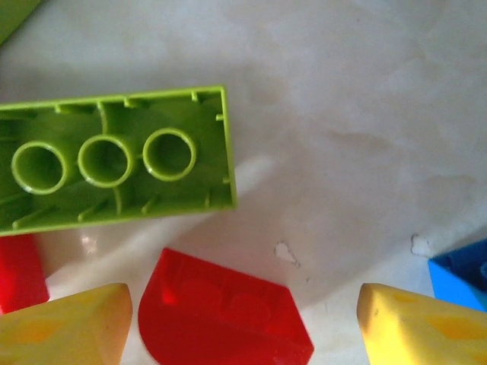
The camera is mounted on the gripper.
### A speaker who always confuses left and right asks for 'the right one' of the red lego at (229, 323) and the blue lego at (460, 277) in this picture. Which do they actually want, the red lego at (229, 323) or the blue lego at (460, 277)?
the red lego

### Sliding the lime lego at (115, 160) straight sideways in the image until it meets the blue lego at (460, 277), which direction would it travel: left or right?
right

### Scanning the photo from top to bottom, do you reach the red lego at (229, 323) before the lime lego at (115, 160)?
no

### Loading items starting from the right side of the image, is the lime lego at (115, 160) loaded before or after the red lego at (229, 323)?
after

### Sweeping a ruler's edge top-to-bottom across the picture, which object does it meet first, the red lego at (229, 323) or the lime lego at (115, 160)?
the lime lego

